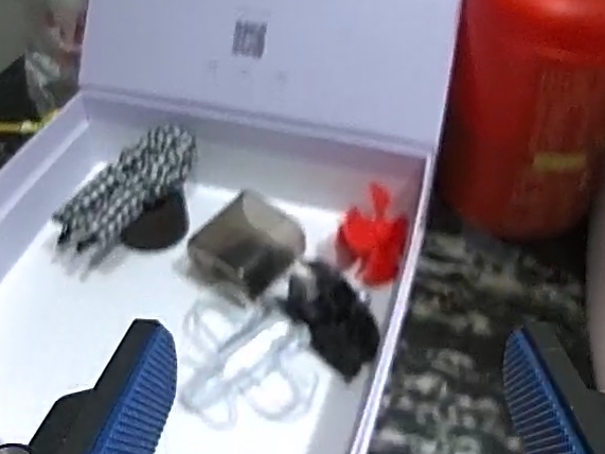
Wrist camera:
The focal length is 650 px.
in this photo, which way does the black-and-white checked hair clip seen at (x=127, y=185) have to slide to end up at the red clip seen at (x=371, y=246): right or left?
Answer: Right
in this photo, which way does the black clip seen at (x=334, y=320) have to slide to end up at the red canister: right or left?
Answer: Right
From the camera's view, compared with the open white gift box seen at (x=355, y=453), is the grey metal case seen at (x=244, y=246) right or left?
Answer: Left
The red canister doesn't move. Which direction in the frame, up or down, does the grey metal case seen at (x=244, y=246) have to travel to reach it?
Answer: Up
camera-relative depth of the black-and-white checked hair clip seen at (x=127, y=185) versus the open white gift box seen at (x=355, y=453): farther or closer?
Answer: Farther
